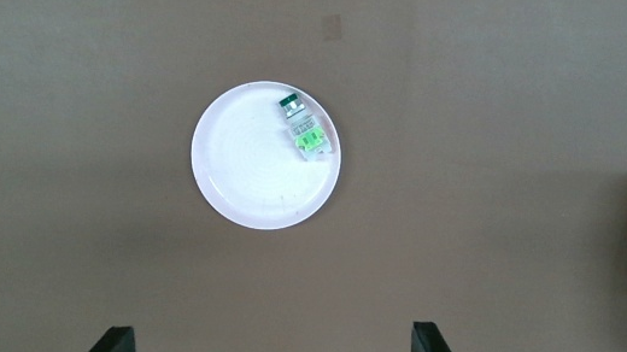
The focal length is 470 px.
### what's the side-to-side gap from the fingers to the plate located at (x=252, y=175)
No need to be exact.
59 mm to the left

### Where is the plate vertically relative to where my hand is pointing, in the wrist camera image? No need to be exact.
1 mm up

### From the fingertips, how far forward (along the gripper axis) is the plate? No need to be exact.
434 mm

